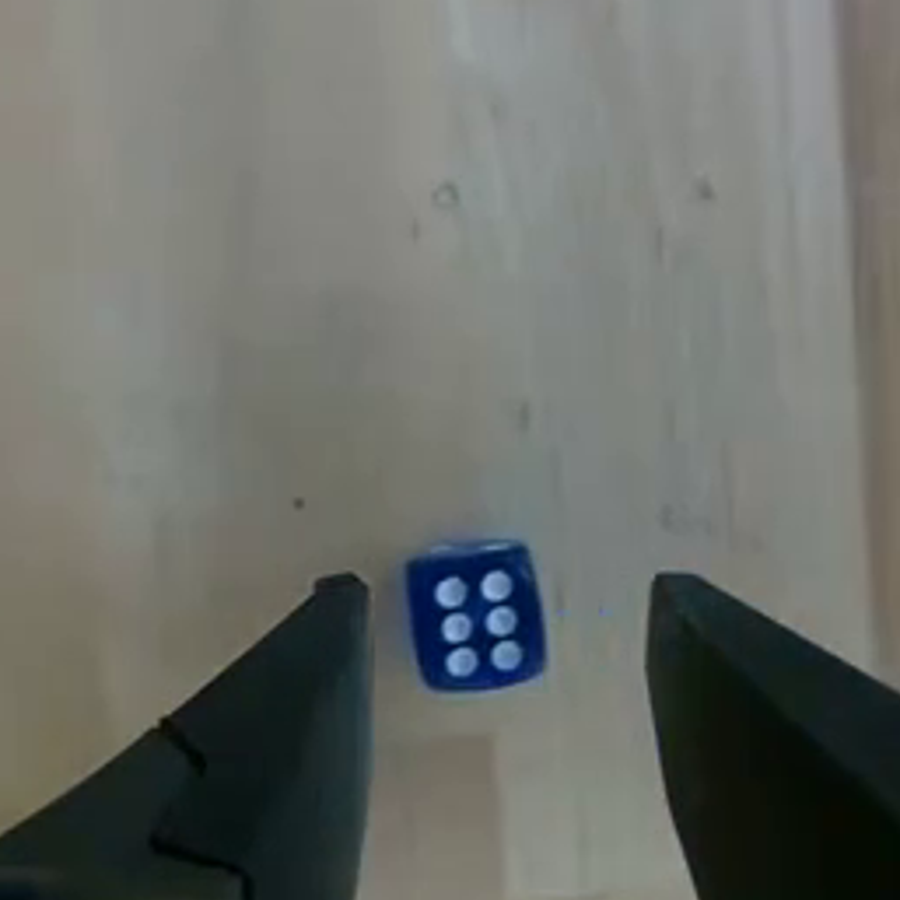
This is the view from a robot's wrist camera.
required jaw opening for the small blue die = 0.014m
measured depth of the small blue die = 0.118m
